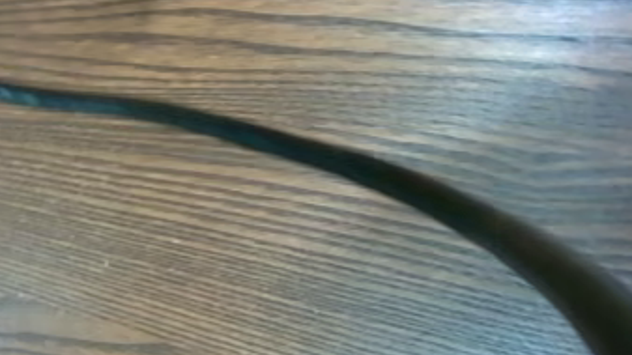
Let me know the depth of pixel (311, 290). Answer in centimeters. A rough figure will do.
21
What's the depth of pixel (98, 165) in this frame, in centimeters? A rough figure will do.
24
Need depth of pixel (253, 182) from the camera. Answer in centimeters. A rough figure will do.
21
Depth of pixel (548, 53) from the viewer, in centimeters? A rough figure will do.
16
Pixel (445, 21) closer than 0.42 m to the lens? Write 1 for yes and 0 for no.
1
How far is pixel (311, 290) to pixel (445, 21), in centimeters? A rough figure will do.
10
